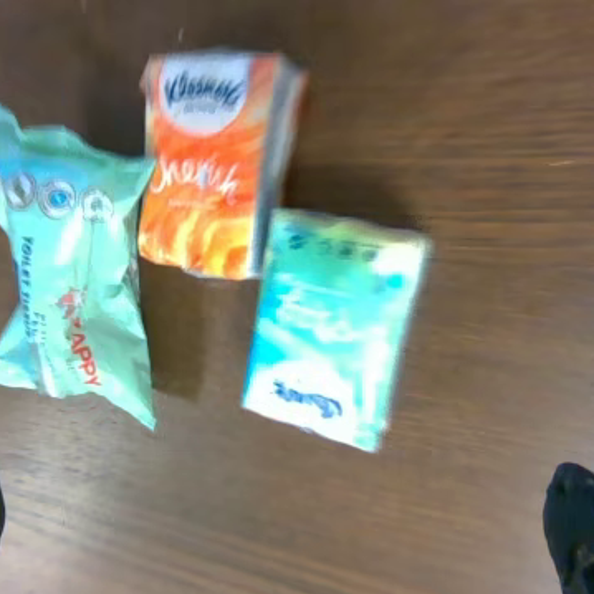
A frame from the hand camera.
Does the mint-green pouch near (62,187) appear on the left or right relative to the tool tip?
Left.

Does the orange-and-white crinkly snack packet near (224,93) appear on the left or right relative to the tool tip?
Left.

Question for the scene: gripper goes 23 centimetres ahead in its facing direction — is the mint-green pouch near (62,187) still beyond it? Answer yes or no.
No.

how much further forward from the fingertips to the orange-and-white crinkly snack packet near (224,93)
Roughly 0.12 metres.

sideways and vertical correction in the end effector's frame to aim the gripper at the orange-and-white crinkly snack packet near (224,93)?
Left 0.02 metres; up 0.06 metres.

